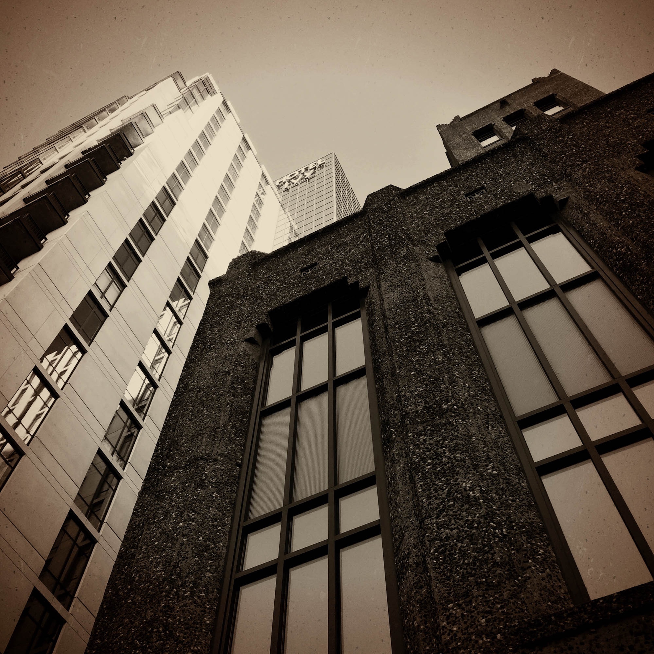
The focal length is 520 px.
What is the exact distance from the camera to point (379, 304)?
8.40 meters

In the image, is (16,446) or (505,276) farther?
(16,446)

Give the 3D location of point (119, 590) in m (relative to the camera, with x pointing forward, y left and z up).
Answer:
(5.96, 2.38, -3.02)

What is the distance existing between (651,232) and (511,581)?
4914 millimetres

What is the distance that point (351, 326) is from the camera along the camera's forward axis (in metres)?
8.96

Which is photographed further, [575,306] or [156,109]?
[156,109]

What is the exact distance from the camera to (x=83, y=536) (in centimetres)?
1752

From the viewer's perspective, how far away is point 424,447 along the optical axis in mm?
5574

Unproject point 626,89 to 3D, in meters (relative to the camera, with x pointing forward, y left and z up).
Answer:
(9.99, -5.75, 4.56)

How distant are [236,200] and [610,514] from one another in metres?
40.3

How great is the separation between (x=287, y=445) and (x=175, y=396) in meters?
2.52

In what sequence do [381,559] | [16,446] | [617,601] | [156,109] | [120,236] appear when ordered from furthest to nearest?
[156,109], [120,236], [16,446], [381,559], [617,601]

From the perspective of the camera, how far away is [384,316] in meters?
7.88

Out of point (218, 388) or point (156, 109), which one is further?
point (156, 109)

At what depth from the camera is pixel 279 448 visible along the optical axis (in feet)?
24.4

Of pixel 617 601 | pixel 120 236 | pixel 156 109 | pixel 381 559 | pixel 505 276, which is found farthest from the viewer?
pixel 156 109

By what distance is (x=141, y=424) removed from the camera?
22.2m

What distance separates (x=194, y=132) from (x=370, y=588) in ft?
130

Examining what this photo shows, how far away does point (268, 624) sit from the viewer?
215 inches

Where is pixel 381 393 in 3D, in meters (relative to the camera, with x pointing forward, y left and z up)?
(7.00, -0.73, -0.89)

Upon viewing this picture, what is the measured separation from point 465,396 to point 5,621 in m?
13.9

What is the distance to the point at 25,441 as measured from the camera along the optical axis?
15.7m

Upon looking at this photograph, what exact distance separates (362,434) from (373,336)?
1.77 m
